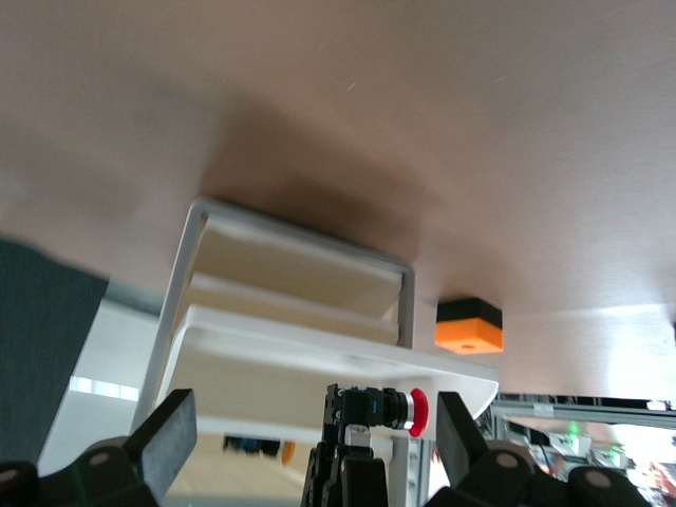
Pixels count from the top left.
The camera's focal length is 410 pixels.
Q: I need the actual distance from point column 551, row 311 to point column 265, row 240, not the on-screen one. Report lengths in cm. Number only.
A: 44.0
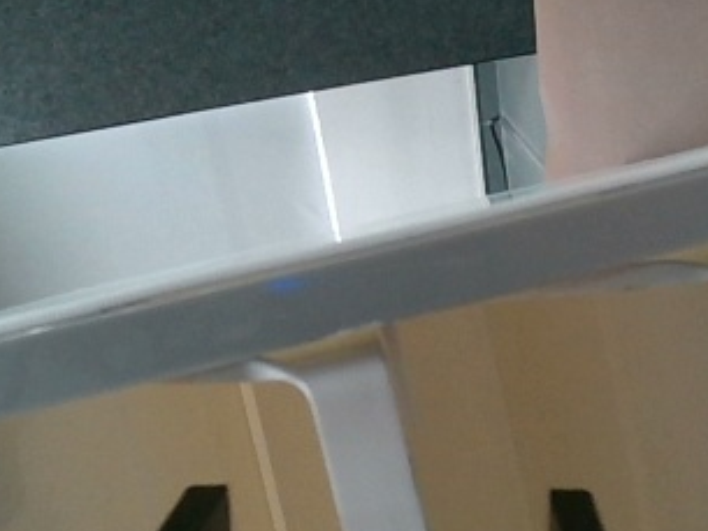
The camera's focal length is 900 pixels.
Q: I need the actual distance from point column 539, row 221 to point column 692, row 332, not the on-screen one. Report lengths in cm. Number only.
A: 4.1
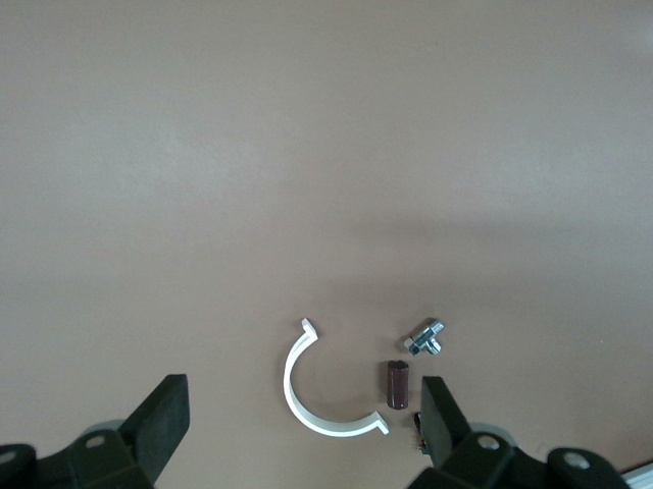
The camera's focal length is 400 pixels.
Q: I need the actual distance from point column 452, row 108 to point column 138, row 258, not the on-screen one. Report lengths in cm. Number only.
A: 46.1
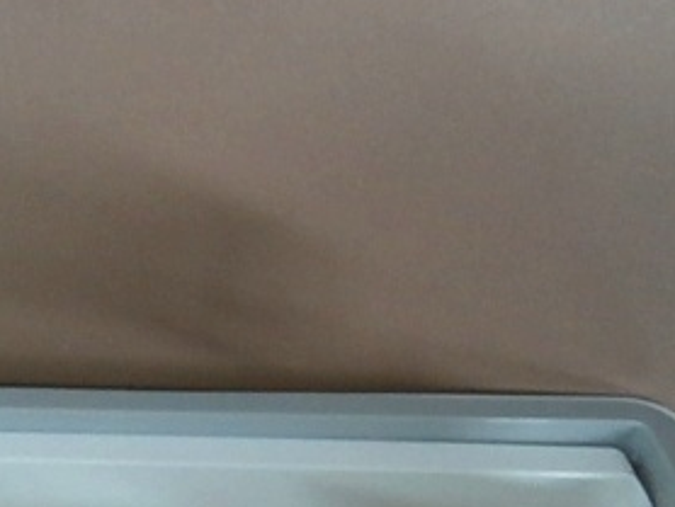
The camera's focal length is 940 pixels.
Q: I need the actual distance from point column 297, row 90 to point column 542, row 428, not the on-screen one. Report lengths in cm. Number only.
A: 11.2
